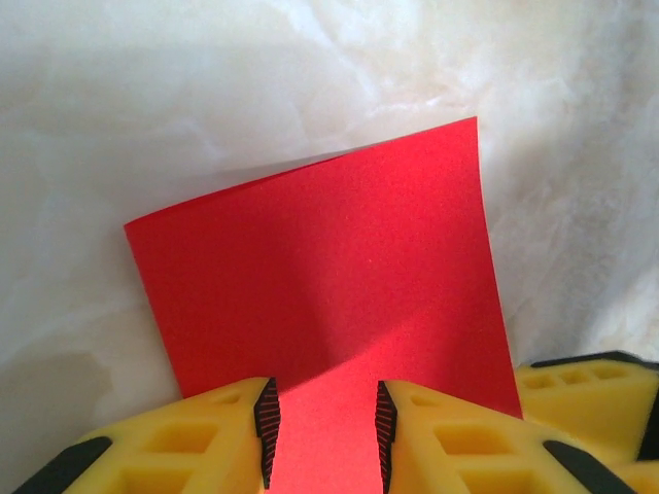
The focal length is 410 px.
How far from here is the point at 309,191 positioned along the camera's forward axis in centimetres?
8.7

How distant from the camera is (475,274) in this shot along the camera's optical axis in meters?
0.125

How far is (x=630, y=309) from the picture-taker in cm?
21.5

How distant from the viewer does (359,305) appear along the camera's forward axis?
0.334 feet

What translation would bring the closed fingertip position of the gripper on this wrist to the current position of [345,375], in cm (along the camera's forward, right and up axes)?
(1.1, 0.5, 0.2)

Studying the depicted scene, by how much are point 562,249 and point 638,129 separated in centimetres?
6.8

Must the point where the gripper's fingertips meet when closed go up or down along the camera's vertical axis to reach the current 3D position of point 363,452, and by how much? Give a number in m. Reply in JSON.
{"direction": "down", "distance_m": 0.024}

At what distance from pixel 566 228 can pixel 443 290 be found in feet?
0.239

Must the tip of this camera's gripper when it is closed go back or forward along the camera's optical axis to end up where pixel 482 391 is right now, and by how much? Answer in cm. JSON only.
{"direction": "forward", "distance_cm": 4.6}

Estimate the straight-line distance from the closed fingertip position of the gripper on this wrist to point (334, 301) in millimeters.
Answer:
23

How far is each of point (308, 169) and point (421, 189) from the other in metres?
0.035

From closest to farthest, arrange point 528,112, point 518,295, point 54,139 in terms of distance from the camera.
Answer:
point 54,139, point 528,112, point 518,295

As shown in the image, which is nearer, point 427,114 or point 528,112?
point 427,114

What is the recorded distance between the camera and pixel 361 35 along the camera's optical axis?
8.7cm

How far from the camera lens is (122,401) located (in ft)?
0.248

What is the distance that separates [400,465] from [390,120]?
74mm

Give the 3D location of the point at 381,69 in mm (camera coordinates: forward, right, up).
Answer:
(91, 13, 41)

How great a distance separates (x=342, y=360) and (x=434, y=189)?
51 mm

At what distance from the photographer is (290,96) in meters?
0.081

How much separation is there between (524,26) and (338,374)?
111 mm

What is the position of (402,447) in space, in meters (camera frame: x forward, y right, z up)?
(0.073, 0.014, -0.036)

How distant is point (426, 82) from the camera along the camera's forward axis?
0.100 metres

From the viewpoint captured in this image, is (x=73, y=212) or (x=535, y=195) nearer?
(x=73, y=212)

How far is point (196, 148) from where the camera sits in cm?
7.3

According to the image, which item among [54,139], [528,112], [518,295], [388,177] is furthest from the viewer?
[518,295]

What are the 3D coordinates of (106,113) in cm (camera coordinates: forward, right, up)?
(6.4, -3.4, 2.2)

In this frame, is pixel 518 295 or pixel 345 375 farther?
pixel 518 295
